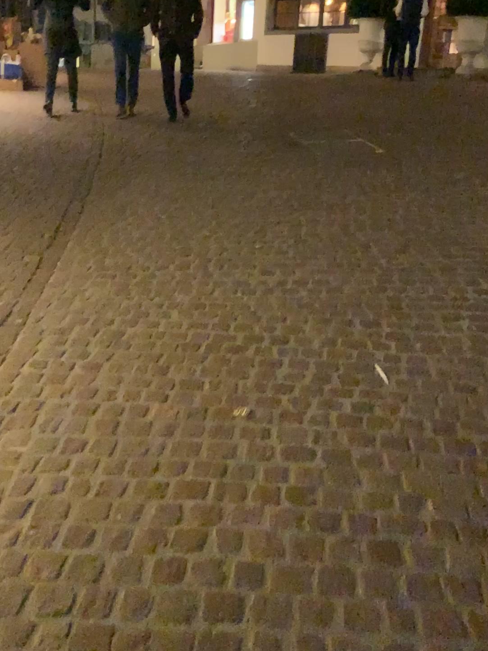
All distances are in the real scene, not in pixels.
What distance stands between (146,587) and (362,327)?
177 cm

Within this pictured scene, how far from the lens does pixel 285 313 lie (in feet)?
11.1

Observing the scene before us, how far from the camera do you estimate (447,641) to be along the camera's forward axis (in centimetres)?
166

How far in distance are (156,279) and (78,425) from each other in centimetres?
139

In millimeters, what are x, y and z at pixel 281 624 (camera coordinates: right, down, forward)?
(88, 704, 1698)

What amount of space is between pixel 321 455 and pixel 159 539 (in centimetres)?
63

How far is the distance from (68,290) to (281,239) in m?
1.40

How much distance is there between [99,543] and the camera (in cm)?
196

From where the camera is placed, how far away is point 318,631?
5.52ft

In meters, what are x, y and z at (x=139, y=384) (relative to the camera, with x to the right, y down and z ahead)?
(-0.40, 0.23, 2.75)

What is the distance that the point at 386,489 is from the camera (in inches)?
85.5

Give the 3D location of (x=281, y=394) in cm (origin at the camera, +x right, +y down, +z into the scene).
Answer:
(14, 26, 268)

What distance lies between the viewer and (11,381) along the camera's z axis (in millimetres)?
2784

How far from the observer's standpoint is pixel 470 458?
2.31m

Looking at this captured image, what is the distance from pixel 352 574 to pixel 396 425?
29.7 inches

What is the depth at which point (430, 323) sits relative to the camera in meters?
3.30

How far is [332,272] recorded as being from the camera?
12.7 feet

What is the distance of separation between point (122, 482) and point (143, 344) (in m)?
0.95
